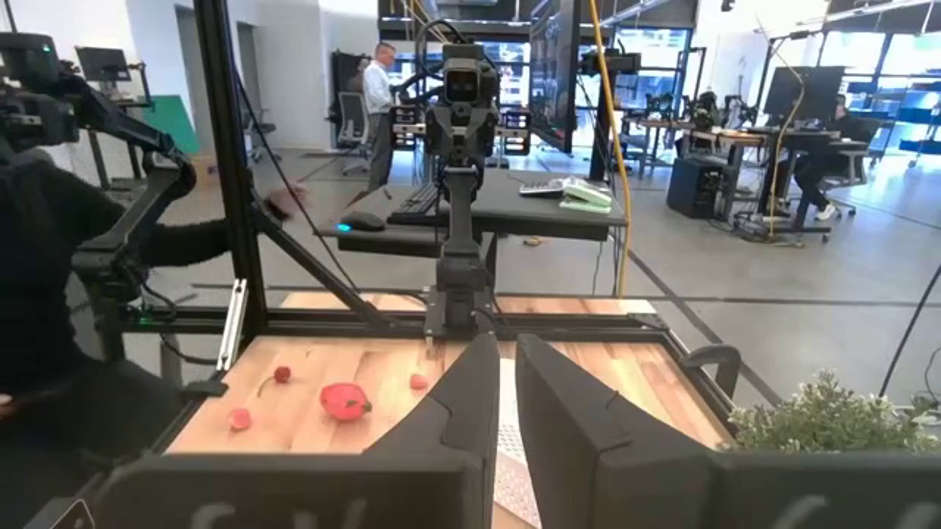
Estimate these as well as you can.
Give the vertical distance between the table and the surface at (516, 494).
0.0 centimeters
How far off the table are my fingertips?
35.5 centimeters
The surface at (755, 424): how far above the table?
15.1 centimeters
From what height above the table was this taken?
41.1 centimeters
